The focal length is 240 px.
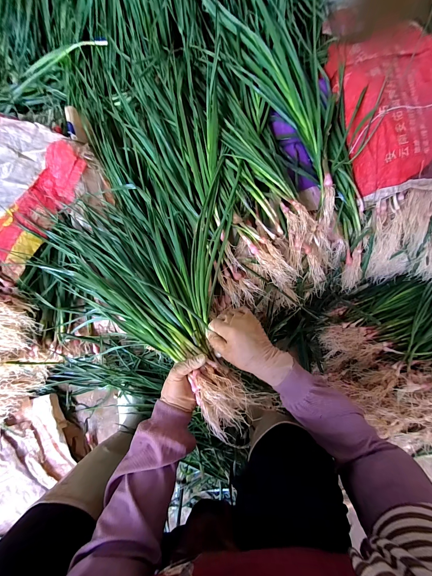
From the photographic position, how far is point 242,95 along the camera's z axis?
56.4 centimetres

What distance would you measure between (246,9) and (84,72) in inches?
15.77

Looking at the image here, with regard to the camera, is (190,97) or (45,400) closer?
(190,97)

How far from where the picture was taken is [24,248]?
0.545 meters

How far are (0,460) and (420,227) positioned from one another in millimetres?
1120

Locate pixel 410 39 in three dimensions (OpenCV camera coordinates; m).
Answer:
(0.391, -0.488, 0.516)

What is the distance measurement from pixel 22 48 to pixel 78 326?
0.766 meters

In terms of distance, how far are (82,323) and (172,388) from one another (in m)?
0.366

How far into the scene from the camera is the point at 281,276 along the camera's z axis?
1.546 feet

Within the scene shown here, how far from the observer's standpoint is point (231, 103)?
55.0 centimetres

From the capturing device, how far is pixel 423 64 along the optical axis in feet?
1.676

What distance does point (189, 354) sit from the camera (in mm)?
382

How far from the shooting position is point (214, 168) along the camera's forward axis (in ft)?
1.631

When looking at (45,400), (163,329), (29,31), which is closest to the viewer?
(163,329)

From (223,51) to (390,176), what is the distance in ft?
1.482

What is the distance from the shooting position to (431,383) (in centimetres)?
48.6

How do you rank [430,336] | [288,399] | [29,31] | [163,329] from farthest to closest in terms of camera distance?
1. [29,31]
2. [430,336]
3. [163,329]
4. [288,399]

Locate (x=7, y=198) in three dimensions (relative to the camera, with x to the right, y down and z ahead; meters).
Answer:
(-0.460, -0.190, 0.574)

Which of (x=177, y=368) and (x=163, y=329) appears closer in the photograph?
(x=177, y=368)

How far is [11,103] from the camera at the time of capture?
0.673 m

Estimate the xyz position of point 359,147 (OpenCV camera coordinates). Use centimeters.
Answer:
(31.2, -29.4, 53.3)

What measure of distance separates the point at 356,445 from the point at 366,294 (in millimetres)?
516

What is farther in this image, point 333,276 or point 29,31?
point 29,31
